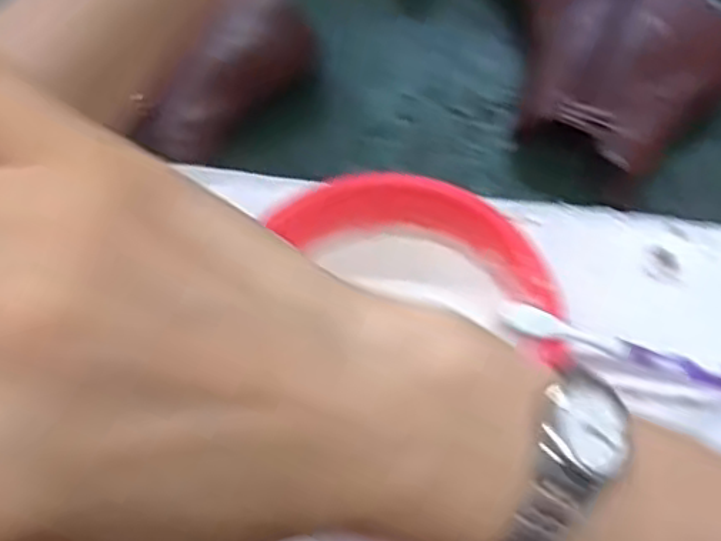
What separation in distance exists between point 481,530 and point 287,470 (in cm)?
4.7

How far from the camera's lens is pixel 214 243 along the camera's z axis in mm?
155

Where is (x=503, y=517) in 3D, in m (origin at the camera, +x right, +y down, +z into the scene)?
(0.031, 0.054, 0.176)

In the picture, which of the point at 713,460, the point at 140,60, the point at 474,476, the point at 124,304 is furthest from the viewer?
the point at 140,60

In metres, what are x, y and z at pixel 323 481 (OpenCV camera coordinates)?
(-0.007, 0.043, 0.164)

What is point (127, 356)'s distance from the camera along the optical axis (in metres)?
0.138

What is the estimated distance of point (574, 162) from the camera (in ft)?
1.883

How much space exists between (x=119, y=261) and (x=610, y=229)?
43.1 centimetres

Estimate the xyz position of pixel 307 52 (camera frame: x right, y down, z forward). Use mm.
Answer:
(-39, -163, 618)

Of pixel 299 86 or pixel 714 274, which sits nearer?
pixel 714 274

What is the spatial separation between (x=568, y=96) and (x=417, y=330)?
0.412 metres

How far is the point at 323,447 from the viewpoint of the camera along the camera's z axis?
0.164m

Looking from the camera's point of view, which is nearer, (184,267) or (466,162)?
(184,267)

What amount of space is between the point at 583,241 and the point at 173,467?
0.419 m

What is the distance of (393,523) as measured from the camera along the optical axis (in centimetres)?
17.1

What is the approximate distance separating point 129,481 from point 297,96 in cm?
51.8

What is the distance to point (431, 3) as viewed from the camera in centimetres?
64.1

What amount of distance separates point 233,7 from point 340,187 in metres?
0.186

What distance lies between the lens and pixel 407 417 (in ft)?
0.563

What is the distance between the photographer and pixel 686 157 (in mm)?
572

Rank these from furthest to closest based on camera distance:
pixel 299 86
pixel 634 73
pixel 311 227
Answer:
pixel 299 86, pixel 634 73, pixel 311 227

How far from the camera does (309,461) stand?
0.163 meters
